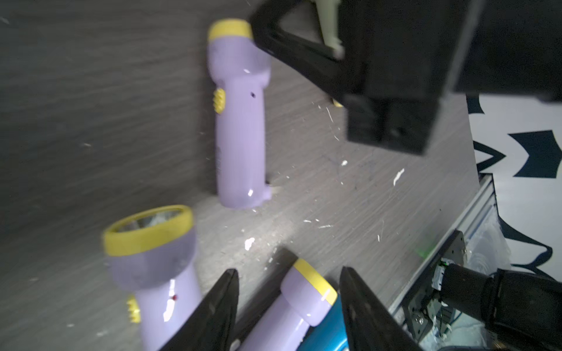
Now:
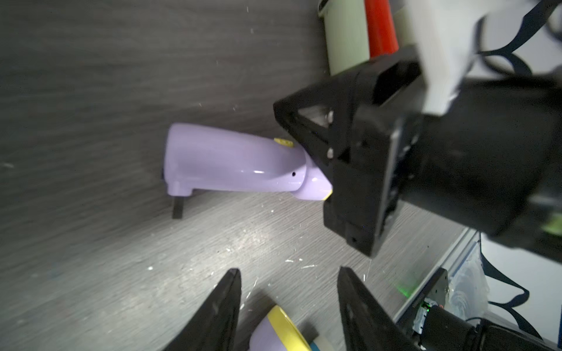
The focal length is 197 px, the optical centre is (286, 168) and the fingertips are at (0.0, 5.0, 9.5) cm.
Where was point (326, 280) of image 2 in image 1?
[342, 239]
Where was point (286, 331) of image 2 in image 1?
[313, 275]
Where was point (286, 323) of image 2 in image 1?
[312, 270]
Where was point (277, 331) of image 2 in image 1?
[305, 276]
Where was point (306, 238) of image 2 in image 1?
[320, 201]
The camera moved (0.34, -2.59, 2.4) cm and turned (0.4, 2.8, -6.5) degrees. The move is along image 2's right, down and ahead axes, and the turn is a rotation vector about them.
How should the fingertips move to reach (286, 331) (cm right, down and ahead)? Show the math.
Match in image 1: (313, 275)
Lens distortion: small
With the camera's turn undone = (313, 275) rotated by (-0.4, -2.8, 6.5) degrees = (291, 278)
Parallax in y = 278 - 331 = -53 px
Pixels from centre = 278 - 168 = 110 px
Depth = (focal length * move down - pixels from centre * move ahead) / parallax = (197 * (-2.59) - 110 * 2.4) / (-53) = (-510.23 - 264) / (-53) = -774.23 / (-53) = 14.6 cm
Right of the camera ≈ 0.0 cm
Down from the camera ≈ 11.3 cm
From the fingertips = (right, down, depth) - fingertips = (0.0, 11.3, 14.6) - (0.0, 5.0, 9.5) = (0.0, 6.3, 5.1) cm
Between the fingers? no
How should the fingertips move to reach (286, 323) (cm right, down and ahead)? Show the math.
Match in image 1: (312, 270)
Lens distortion: small
With the camera's turn undone = (312, 270) rotated by (-0.4, -2.8, 6.5) degrees = (291, 273)
Parallax in y = 273 - 323 = -50 px
Pixels from centre = 273 - 168 = 105 px
Depth = (focal length * move down - pixels from centre * move ahead) / parallax = (197 * (-2.59) - 105 * 2.4) / (-50) = (-510.23 - 252) / (-50) = -762.23 / (-50) = 15.2 cm
Right of the camera ≈ 0.0 cm
Down from the camera ≈ 11.2 cm
From the fingertips = (right, down, depth) - fingertips = (0.0, 11.2, 15.2) - (0.0, 5.0, 9.5) = (0.0, 6.2, 5.7) cm
Between the fingers? no
